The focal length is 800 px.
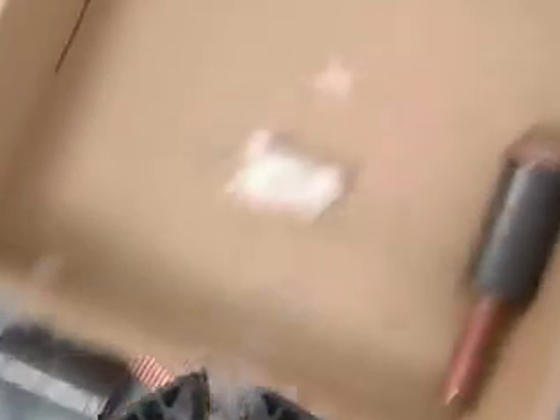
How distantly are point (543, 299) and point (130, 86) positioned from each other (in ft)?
0.407

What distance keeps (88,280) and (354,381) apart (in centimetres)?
7.7

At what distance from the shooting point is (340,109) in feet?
0.727

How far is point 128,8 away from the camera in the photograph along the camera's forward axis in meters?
0.229

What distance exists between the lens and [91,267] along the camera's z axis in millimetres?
219

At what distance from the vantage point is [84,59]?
0.741 ft

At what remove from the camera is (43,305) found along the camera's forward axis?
7.27 inches

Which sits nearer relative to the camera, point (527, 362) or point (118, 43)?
point (527, 362)

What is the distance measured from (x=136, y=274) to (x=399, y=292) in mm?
72

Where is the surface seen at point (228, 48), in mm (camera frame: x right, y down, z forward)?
(-14, -44, 226)

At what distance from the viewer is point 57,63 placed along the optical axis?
218mm

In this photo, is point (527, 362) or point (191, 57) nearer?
point (527, 362)

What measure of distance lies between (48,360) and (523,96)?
0.148 meters

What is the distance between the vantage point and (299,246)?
21.7cm

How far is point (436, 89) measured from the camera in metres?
0.221

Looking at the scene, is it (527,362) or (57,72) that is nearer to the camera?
(527,362)

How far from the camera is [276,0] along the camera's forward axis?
0.227m

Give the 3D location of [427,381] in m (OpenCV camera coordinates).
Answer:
(0.039, 0.046, 0.211)

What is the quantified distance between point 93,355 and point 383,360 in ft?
0.259

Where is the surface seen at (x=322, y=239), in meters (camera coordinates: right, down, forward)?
(0.012, 0.008, 0.217)

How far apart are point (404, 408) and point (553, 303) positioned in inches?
1.93
